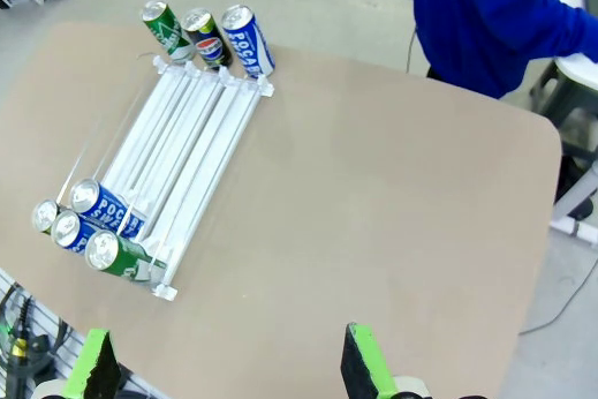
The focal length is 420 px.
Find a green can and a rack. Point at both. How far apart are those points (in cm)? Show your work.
Green can: at (112, 254), depth ≈ 50.3 cm
Rack: at (165, 170), depth ≈ 68.7 cm
Difference across the image ≈ 12.4 cm
Depth difference = 68.7 − 50.3 = 18.4 cm
Total distance = √(difference across the image² + depth difference²) = √(12.4² + 18.4²) = 22.2 cm
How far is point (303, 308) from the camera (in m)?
0.544
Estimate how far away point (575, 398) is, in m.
1.002
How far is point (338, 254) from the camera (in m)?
0.553
